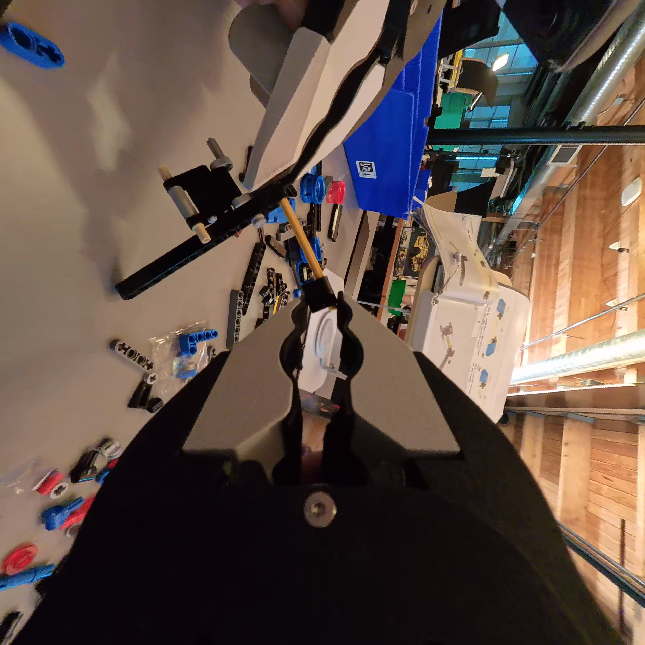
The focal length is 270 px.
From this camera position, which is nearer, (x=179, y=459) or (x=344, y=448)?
(x=179, y=459)

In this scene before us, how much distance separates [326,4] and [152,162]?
11.1 centimetres

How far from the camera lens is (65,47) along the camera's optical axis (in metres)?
0.108

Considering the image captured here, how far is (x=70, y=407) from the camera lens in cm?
13.6

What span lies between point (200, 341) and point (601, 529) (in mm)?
5099

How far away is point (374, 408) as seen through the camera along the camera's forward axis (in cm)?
7.3

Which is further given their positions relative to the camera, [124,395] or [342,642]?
[124,395]

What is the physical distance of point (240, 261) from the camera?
0.784 ft

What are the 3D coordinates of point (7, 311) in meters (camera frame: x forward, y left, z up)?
(0.108, 0.126, 0.004)

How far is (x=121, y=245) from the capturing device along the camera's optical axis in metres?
0.143

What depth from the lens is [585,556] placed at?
2.748 m

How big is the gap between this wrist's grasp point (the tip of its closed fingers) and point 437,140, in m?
1.115

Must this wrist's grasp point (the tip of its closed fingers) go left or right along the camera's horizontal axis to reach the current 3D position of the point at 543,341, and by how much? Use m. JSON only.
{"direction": "right", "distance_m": 3.922}

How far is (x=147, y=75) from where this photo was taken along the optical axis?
139mm

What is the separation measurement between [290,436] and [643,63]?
21.927 ft

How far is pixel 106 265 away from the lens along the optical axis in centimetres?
13.9

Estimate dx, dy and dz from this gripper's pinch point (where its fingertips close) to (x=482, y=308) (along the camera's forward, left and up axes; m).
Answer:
(0.311, -0.274, 0.008)

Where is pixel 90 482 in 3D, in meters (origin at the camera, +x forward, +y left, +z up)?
(0.153, 0.131, -0.091)

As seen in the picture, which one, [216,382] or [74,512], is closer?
[216,382]

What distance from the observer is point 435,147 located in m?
2.537

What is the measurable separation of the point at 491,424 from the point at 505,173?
2593 mm

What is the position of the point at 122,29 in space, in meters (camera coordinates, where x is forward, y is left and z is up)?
(0.124, 0.092, 0.135)

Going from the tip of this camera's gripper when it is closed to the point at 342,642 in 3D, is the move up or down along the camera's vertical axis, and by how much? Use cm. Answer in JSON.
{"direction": "down", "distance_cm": 5.8}

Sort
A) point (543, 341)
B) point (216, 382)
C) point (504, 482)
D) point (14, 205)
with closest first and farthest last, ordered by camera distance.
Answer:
point (504, 482) < point (216, 382) < point (14, 205) < point (543, 341)

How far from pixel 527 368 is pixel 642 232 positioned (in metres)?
2.041

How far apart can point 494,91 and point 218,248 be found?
3553 millimetres

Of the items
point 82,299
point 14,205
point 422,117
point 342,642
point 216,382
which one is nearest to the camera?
point 342,642
